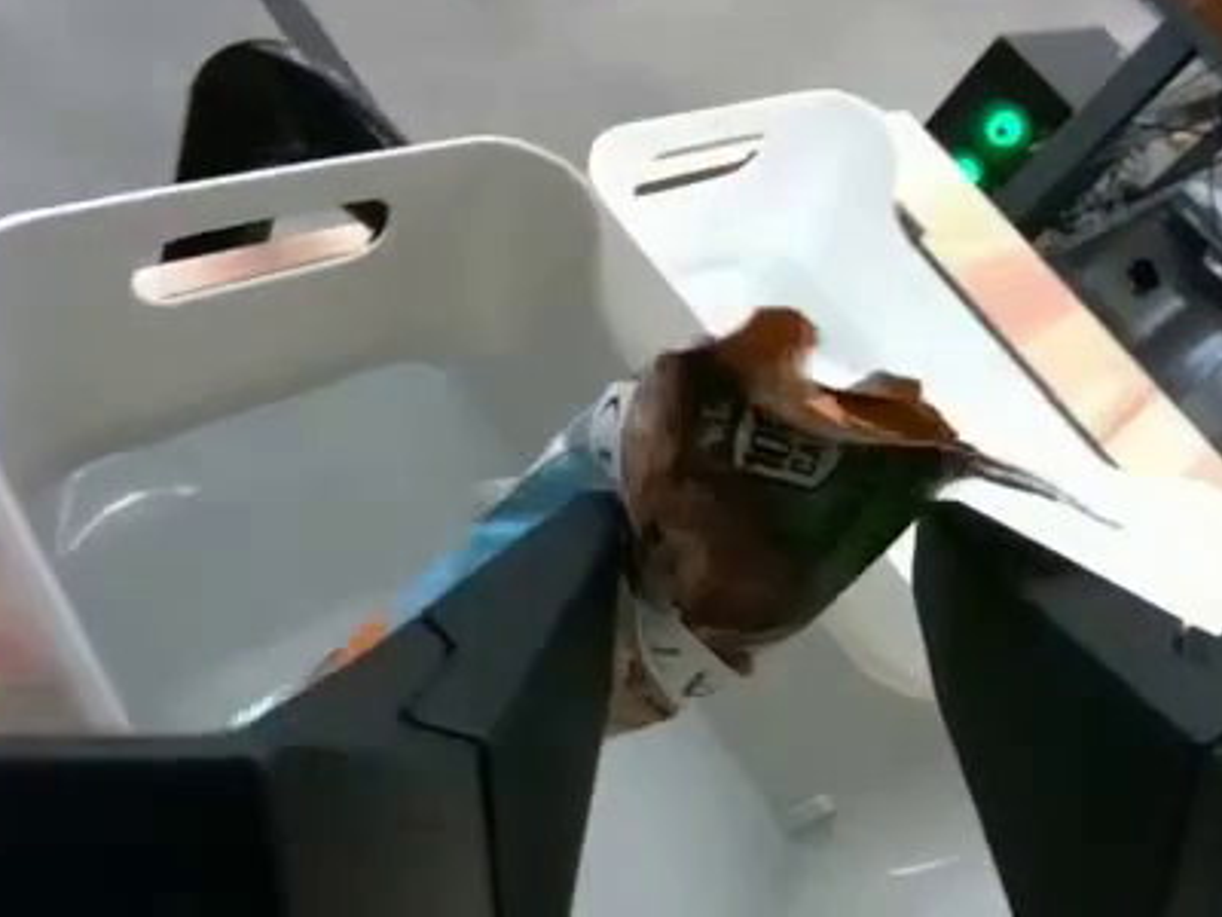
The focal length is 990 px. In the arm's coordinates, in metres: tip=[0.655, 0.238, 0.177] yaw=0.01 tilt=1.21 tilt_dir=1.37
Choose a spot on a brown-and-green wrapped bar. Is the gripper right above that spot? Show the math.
Brown-and-green wrapped bar: pixel (765, 490)
Spot straight below the gripper: (790, 548)
Gap right in the image ≈ -0.012 m
Gap up in the image ≈ -0.006 m (as if seen from straight overhead; perspective puts the point's pixel above the landing spot)
Image right, in the arm's axes = (cos(yaw), sin(yaw)) = (cos(0.01), sin(0.01)) = (1.000, 0.010)
Image up, in the arm's axes = (-sin(yaw), cos(yaw)) = (-0.010, 1.000)
Move = gap right × image right + gap up × image up = -0.012 × (1.000, 0.010) + (-0.006) × (-0.010, 1.000) = (-0.012, -0.006) m
Goal = tip + move = (0.655, 0.238) + (-0.012, -0.006) = (0.643, 0.232) m
Distance to move = √((-0.012)² + (-0.006)²) = 0.013 m
Lined up (within 0.02 m)? 0.013 < 0.02, so yes
